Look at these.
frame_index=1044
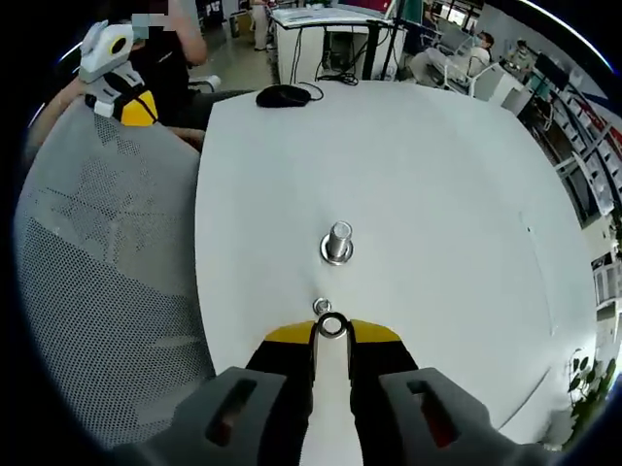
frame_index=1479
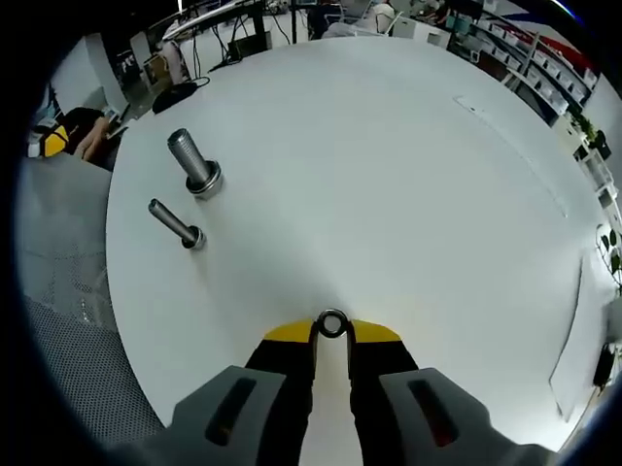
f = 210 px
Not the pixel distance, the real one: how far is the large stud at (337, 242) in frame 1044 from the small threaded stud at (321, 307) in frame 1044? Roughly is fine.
8 cm
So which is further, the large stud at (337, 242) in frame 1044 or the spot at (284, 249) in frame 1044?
the spot at (284, 249) in frame 1044
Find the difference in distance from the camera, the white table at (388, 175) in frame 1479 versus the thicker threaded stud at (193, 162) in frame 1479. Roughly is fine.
4 cm
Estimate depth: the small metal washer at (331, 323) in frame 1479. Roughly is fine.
12 cm
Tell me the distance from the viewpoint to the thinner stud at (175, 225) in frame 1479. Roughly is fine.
11 cm
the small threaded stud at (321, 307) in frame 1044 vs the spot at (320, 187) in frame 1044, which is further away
the spot at (320, 187) in frame 1044
